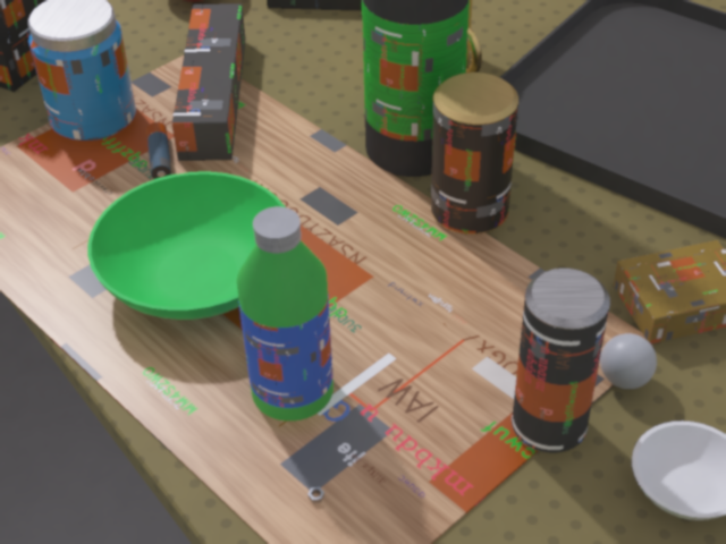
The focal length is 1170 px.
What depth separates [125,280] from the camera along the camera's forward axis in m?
0.93

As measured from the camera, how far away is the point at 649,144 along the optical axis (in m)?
1.06

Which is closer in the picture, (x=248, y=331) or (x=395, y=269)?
(x=248, y=331)

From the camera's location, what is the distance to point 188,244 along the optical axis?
38.18 inches

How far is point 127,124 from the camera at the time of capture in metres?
1.09

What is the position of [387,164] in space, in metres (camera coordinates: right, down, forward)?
(0.022, -0.094, 1.033)

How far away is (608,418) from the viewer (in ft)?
2.75

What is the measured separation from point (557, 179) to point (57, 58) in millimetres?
448

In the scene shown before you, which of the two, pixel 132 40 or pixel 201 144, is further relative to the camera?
pixel 132 40

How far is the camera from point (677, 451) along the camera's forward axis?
0.81 m

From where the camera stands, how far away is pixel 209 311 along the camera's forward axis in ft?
2.85

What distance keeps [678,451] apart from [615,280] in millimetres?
167

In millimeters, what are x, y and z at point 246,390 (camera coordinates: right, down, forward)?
(-85, 87, 860)

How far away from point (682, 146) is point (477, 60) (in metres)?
0.20

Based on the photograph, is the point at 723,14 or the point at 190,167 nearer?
the point at 190,167

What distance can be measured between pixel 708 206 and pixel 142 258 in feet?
1.56

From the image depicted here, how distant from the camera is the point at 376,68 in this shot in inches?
38.26
